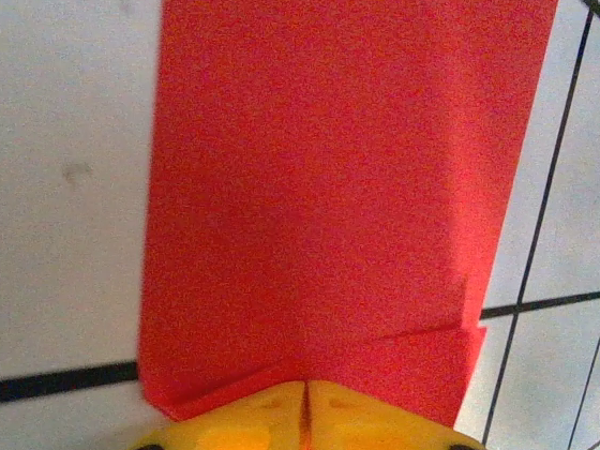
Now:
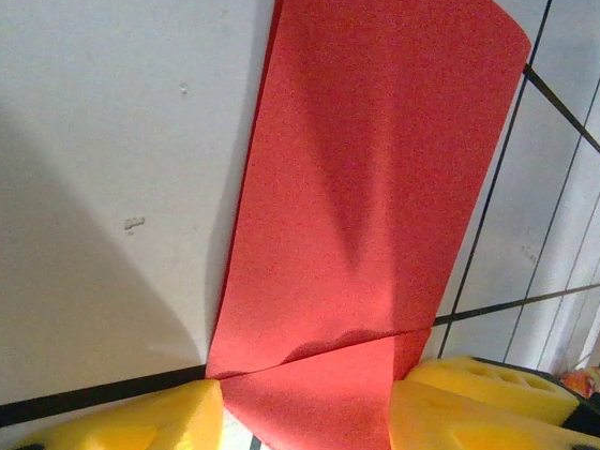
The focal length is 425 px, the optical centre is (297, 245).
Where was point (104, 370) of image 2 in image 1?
[60, 351]
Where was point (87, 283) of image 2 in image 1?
[24, 244]
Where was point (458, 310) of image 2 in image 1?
[525, 299]
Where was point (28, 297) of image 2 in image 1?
out of view
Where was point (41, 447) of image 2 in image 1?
on the gripper
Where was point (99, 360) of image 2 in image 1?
[51, 339]
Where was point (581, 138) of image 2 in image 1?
out of view
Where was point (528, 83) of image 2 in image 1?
[595, 20]
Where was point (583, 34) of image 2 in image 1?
out of view
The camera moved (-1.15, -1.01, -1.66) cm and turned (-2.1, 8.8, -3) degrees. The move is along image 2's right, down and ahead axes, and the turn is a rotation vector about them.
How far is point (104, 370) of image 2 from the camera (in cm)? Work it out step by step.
In image 1: (60, 351)
Lens distortion: small
Corrected for the turn = (60, 351) rotated by (2.1, -8.8, 3) degrees = (-37, 330)
Disparity in x = -37 − 104 = -141 px
Pixels from centre = -37 − 297 = -334 px
Depth = (focal length × move right − pixels from centre × move ahead) ÷ disparity = (425 × (-1.15) − (-334) × (-1.66)) ÷ (-141) = (-488.75 − 554.44) ÷ (-141) = -1043.19 ÷ (-141) = 7.4 cm
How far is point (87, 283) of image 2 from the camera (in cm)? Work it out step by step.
In image 1: (24, 244)
Lens distortion: small
Corrected for the turn = (24, 244) rotated by (2.1, -8.8, 3) degrees = (-79, 209)
Disparity in x = -79 − 87 = -166 px
Pixels from centre = -79 − 297 = -376 px
Depth = (focal length × move right − pixels from centre × move ahead) ÷ disparity = (425 × (-1.15) − (-376) × (-1.66)) ÷ (-166) = (-488.75 − 624.16) ÷ (-166) = -1112.91 ÷ (-166) = 6.7 cm
